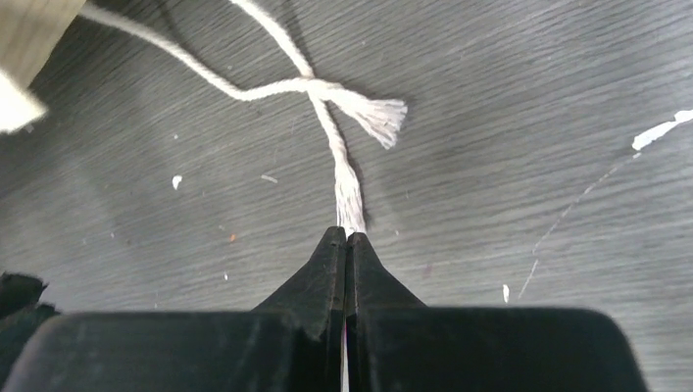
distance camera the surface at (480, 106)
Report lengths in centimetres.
16 centimetres

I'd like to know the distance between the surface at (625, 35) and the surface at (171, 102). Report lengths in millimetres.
206 millimetres

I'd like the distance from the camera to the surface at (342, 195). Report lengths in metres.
0.20 metres

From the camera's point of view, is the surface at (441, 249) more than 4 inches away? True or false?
true

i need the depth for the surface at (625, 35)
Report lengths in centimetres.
13 centimetres

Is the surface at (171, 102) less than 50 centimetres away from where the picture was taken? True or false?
true

